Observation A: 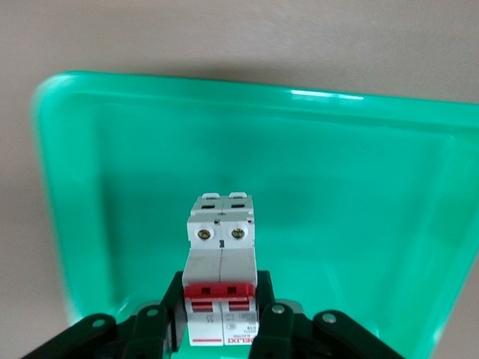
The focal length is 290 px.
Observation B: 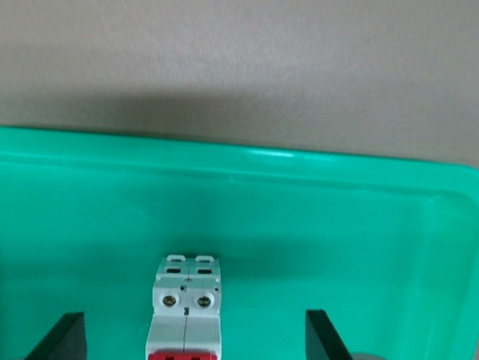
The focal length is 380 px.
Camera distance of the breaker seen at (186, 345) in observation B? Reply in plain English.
Judging by eye, the breaker seen at (186, 345) in observation B is 0.173 metres from the camera.
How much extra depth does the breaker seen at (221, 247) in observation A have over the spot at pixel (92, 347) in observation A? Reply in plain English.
The camera's distance to the breaker seen at (221, 247) in observation A is greater than its distance to the spot at pixel (92, 347) in observation A by 0.060 metres.
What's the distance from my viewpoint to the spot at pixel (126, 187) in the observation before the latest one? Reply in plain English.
The spot at pixel (126, 187) in the observation before the latest one sits 0.253 metres from the camera.
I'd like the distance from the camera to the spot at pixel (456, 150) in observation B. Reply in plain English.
The camera is separated from the spot at pixel (456, 150) in observation B by 0.232 metres.
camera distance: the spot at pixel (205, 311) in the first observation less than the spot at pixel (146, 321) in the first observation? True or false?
false
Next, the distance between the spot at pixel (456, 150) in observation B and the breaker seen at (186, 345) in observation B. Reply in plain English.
Measured in 3D, the distance from the spot at pixel (456, 150) in observation B to the breaker seen at (186, 345) in observation B is 0.192 metres.
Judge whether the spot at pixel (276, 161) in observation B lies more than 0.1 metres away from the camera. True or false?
true
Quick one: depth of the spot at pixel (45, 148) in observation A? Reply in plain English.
Along the camera's viewing axis, the spot at pixel (45, 148) in observation A is 0.211 metres out.
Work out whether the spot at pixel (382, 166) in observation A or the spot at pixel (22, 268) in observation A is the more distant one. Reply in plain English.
Checking the spot at pixel (382, 166) in observation A against the spot at pixel (22, 268) in observation A, the farther from the camera turns out to be the spot at pixel (22, 268) in observation A.
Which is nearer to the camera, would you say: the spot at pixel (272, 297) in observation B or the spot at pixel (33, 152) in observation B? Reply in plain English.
In the comparison between the spot at pixel (272, 297) in observation B and the spot at pixel (33, 152) in observation B, the closer to the camera is the spot at pixel (33, 152) in observation B.
